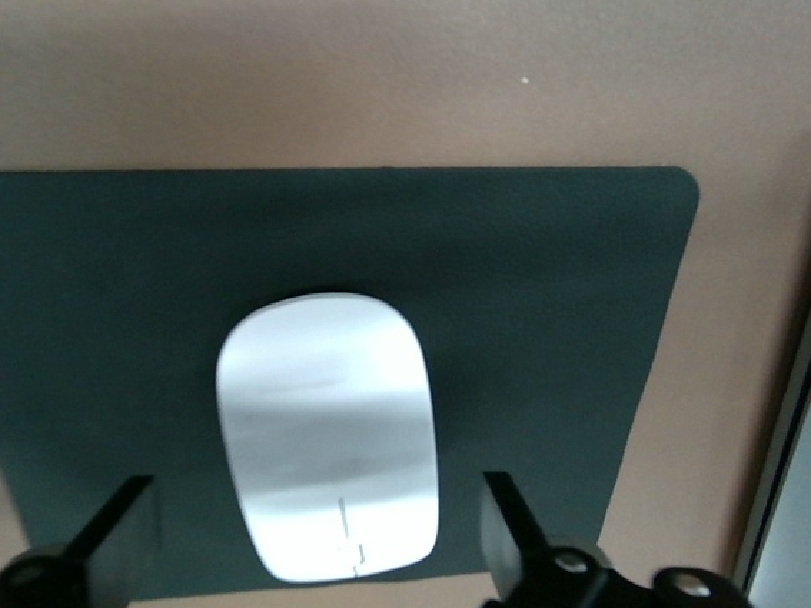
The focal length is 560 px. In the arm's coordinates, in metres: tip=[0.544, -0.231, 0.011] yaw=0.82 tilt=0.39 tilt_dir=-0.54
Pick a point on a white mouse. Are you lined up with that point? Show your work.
White mouse: pixel (326, 427)
Going straight down, the gripper lands at: (322, 484)
Gap right in the picture: about 0.002 m
Gap up in the picture: about 0.024 m
Picture right, in the arm's axes = (cos(yaw), sin(yaw)) = (cos(0.82), sin(0.82)) = (0.682, 0.731)
Picture up, in the arm's axes = (-sin(yaw), cos(yaw)) = (-0.731, 0.682)
Move = gap right * picture right + gap up * picture up = 0.002 * (0.682, 0.731) + 0.024 * (-0.731, 0.682) = (-0.016, 0.018) m
Goal = tip + move = (0.544, -0.231) + (-0.016, 0.018) = (0.528, -0.213) m
Length of the move = sqrt((-0.016)^2 + 0.018^2) = 0.024 m
Lined up (within 0.02 m)? 0.024 >= 0.02, so no
